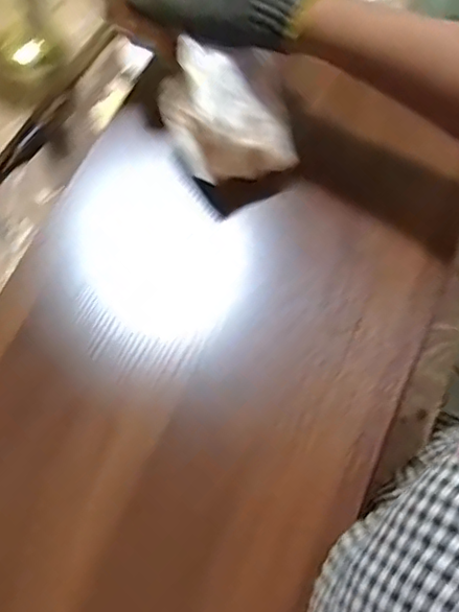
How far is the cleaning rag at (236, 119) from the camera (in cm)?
49.9
